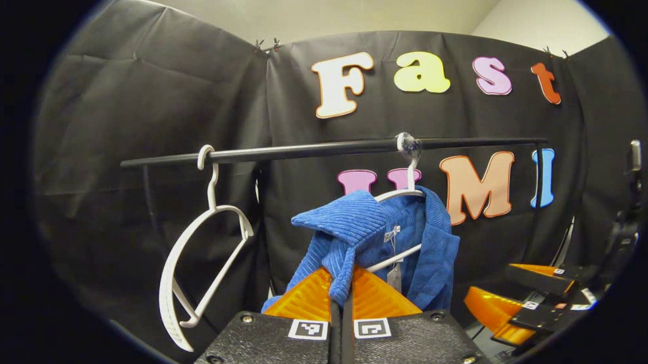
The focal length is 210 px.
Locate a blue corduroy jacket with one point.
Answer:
(381,235)

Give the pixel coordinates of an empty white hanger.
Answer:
[203,255]

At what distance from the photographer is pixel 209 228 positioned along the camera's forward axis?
0.571m

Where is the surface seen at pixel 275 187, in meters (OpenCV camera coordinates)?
(-0.194, 0.029, 0.827)

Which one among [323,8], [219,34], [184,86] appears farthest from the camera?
[323,8]

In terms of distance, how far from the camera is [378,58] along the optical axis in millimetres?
687

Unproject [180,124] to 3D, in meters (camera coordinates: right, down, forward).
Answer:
(-0.418, -0.174, 0.480)

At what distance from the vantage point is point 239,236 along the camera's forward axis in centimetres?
68.2

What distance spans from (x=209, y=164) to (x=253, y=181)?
55.4cm

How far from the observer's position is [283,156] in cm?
24.1

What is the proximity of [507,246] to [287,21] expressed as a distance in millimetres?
2582

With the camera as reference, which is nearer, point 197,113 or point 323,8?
point 197,113

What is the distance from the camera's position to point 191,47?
0.458m

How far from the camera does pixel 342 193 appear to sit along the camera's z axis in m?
0.764

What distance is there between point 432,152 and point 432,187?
0.137 m

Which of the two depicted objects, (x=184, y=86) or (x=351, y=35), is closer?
(x=184, y=86)

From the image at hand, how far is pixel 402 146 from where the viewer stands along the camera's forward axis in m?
0.250

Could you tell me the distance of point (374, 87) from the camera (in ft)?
2.298

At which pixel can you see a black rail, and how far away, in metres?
[327,149], 0.243 metres

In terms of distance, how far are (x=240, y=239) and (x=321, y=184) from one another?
377 mm
